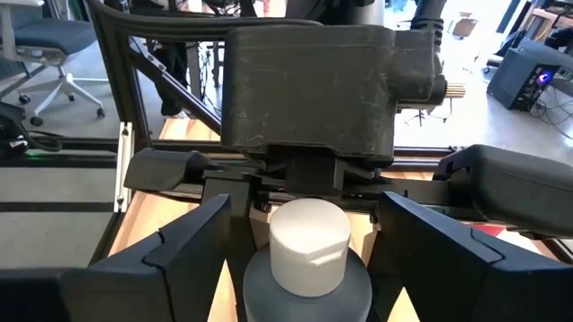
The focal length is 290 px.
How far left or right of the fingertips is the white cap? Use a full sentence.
The lateral offset of the white cap from the gripper fingertips is 0.4 cm left.

